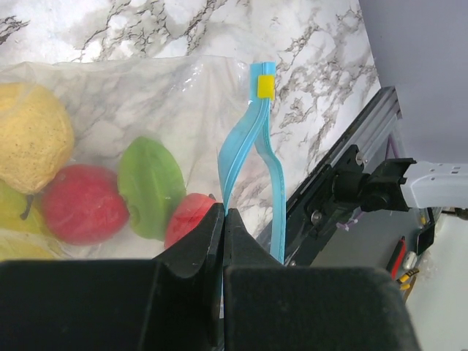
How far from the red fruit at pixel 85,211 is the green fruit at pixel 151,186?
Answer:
About 6.1 centimetres
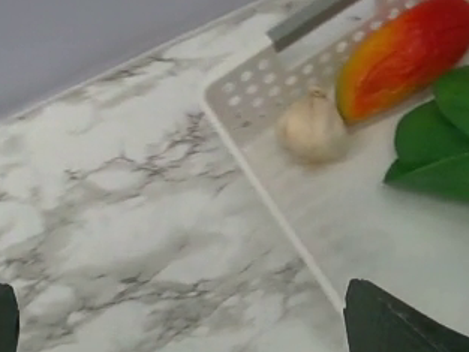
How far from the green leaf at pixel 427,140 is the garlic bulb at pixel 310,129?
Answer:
About 7.8 centimetres
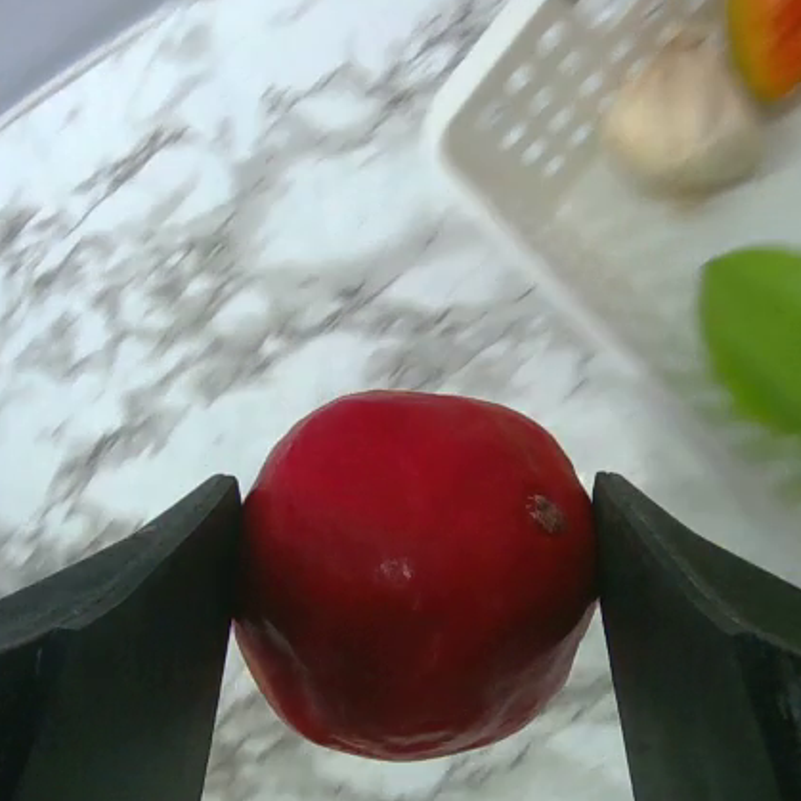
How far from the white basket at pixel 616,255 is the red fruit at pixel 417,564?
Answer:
About 20.1 centimetres
